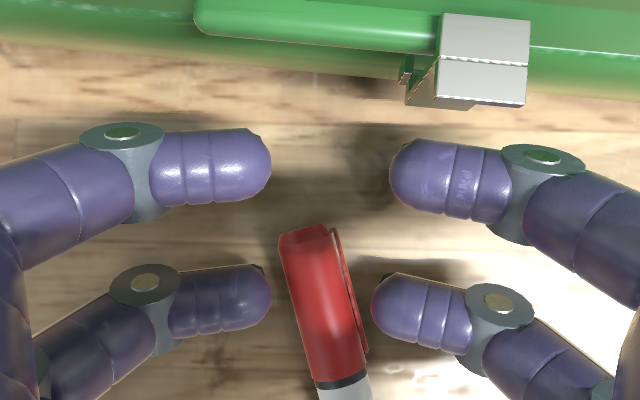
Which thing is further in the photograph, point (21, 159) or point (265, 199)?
point (265, 199)

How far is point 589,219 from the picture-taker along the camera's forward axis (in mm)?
94

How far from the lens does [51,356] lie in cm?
10.7

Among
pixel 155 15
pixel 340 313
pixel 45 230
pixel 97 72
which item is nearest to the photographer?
pixel 45 230

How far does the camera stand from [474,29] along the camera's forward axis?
9.3 centimetres

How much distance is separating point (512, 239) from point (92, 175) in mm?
97

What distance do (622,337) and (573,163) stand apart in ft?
0.28

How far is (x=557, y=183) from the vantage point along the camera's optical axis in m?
0.10

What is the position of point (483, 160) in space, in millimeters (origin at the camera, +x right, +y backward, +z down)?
(39, -113, -10)

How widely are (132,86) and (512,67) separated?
126 millimetres

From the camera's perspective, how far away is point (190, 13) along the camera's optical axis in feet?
0.36

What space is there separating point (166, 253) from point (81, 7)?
8.1 cm

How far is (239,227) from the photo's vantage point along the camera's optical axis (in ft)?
0.53

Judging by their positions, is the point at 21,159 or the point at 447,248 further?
the point at 447,248

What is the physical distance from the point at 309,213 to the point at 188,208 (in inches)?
1.64

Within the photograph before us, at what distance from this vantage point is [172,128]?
0.16 meters

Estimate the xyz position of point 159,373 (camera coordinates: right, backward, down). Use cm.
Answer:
(-5.4, -15.8, 5.9)

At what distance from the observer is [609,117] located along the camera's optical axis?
0.531 ft

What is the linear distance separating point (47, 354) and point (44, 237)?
0.113 feet

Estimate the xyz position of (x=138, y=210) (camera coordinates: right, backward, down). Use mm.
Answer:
(-43, -112, 3)

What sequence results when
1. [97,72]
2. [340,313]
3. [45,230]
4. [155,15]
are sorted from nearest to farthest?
[45,230] < [155,15] < [340,313] < [97,72]

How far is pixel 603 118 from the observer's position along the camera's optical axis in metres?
0.16

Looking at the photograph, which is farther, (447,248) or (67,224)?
(447,248)
